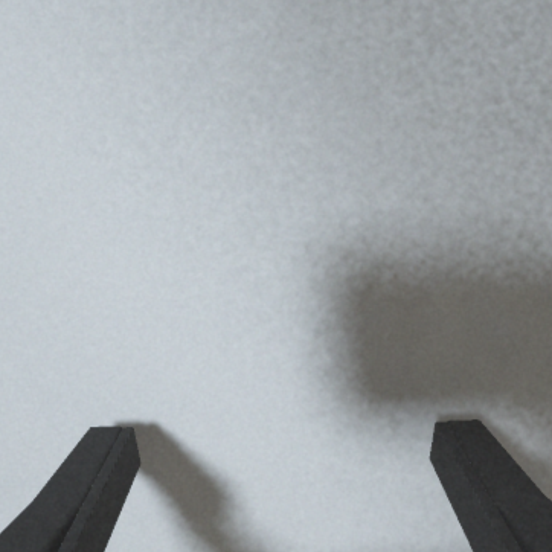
Question: Give me the direct distance from point 522,119 to point 198,98. Answer in cm. Roughly is fine.
Answer: Roughly 6cm.

Question: Point 198,98 is how far from the camera in cm? Roughly is fine.
Answer: Roughly 8cm.

Question: Tell me the distance from the viewpoint to point 238,176. Answer in cm. Roughly is fine.
Answer: Roughly 8cm.

Question: Report the depth value at point 522,119. Answer in cm. Roughly is fine.
Answer: Roughly 8cm.

Question: From point 109,269, how far is point 320,281 in cm? Roughly is fine.
Answer: Roughly 4cm.

Question: How far from the camera would you say point 316,430 is in cm? Roughly is fine.
Answer: Roughly 10cm.

